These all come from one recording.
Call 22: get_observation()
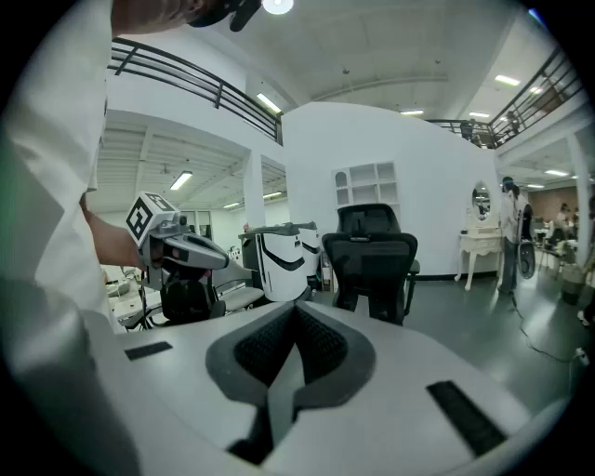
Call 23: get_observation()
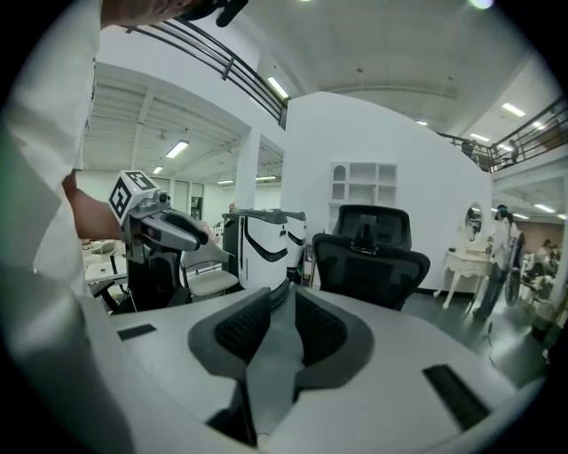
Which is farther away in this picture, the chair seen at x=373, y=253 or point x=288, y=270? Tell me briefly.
The more distant is point x=288, y=270.
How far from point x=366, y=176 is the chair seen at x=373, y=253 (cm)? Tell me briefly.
Straight line: 185 cm.
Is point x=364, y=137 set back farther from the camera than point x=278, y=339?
yes
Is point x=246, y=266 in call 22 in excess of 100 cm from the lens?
yes
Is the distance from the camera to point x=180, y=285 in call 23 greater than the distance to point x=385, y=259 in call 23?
yes
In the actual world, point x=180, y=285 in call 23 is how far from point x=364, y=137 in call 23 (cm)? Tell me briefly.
Estimated: 287 cm.
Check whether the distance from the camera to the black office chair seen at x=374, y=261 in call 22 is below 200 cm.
yes
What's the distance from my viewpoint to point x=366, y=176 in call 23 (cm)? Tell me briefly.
It's roughly 180 cm from the lens.
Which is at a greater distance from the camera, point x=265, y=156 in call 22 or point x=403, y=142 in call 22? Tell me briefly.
Point x=265, y=156 in call 22, by depth.
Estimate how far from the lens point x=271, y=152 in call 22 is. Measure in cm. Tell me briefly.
Roughly 243 cm from the viewpoint.
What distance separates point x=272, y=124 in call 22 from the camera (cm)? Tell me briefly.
Approximately 275 cm.
